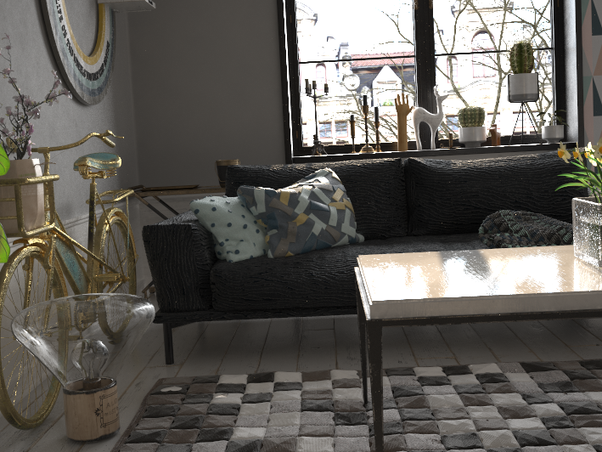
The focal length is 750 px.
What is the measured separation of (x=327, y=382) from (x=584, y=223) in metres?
1.10

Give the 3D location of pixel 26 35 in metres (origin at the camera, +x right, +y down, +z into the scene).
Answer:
(-1.11, -0.78, 3.03)

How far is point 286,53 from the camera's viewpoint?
4594 mm

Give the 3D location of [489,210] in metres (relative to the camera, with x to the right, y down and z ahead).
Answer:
(0.88, -0.07, 3.50)

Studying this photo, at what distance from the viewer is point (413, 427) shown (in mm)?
2257

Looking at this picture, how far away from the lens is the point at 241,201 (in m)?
3.33

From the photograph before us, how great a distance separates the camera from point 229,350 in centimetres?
329

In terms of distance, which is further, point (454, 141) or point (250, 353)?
point (454, 141)

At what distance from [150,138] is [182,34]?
67cm

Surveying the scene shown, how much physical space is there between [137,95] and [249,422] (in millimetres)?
2816

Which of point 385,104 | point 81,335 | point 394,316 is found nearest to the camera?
point 394,316

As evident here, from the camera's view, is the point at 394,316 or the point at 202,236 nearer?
the point at 394,316

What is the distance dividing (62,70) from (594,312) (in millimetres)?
2552

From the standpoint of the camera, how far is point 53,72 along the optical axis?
8.82 ft

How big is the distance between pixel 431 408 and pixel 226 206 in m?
1.29

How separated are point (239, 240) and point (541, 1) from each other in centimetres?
3472

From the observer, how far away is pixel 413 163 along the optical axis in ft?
11.8

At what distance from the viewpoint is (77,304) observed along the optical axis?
2274 millimetres

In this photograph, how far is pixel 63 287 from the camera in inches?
109

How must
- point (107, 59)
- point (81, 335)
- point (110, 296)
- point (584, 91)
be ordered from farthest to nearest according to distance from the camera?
point (584, 91) > point (107, 59) > point (110, 296) > point (81, 335)

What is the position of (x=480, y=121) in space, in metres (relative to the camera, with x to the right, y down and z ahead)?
(1.12, -0.66, 4.69)

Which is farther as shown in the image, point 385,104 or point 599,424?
point 385,104

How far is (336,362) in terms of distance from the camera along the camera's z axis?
10.1 feet
